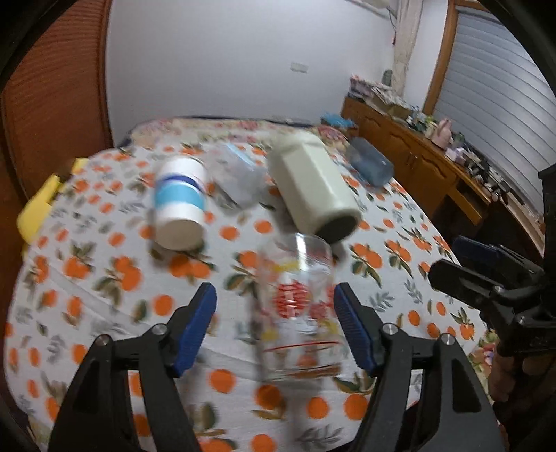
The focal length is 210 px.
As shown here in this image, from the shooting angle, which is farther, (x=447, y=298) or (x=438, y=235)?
(x=438, y=235)

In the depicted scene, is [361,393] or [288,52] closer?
[361,393]

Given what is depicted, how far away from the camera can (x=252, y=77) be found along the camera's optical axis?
1.651m

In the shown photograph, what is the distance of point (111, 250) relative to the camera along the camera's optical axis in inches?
7.23

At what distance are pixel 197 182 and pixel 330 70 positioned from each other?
2.313 meters

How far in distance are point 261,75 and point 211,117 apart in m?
0.846

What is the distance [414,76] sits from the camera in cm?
137.0

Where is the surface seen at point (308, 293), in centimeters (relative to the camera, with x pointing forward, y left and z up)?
(13.3, -2.1, -4.0)

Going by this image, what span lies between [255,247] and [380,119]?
1901 millimetres

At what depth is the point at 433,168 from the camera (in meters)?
1.117

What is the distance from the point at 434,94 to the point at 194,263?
227.4 centimetres

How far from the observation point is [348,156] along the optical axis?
41.5cm

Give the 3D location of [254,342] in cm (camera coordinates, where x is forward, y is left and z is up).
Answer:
(16.0, 1.8, -9.2)

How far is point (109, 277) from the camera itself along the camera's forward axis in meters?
0.163

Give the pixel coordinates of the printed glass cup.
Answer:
(297,306)

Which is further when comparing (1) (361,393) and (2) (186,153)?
(2) (186,153)

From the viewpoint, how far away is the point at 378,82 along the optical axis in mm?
1850

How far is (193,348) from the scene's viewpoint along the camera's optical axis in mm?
76
